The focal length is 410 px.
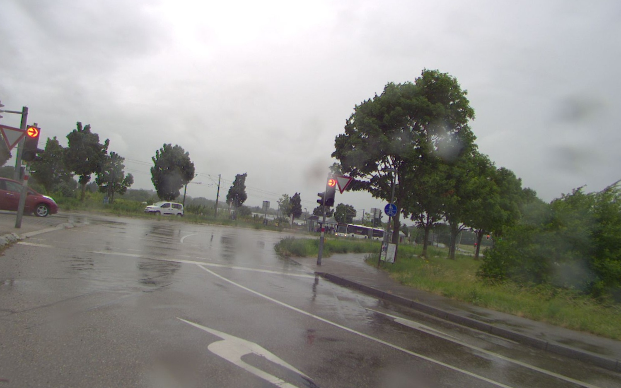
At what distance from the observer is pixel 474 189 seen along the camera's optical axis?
2832 centimetres

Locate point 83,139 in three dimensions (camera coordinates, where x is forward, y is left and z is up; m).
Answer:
(44.29, 25.45, 5.91)

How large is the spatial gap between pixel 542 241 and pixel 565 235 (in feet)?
2.97

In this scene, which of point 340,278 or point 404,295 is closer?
point 404,295

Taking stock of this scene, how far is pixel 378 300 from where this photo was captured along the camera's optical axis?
10.2 meters

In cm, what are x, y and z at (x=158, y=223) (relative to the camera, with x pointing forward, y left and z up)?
(2801, 1072, -198)

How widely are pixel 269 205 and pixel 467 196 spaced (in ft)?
136

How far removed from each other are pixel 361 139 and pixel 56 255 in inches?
628

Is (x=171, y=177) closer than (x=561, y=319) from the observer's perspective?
No

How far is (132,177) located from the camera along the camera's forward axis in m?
63.3

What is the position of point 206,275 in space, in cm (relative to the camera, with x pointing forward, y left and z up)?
(991, 259, -194)

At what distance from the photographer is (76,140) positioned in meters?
43.5

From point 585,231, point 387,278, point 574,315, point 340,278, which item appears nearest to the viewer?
point 574,315

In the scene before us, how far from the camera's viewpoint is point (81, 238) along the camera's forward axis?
13.4m

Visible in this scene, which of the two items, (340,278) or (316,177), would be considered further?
(316,177)

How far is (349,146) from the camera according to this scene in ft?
74.0

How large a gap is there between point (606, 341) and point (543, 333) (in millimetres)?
1118

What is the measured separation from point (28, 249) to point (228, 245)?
34.6 ft

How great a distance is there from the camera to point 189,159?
54.0 meters

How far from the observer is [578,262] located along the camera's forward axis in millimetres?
17965

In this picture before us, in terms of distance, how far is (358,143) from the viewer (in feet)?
67.8

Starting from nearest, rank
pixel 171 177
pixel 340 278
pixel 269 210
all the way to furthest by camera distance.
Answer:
pixel 340 278
pixel 171 177
pixel 269 210

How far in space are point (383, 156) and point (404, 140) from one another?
128 centimetres
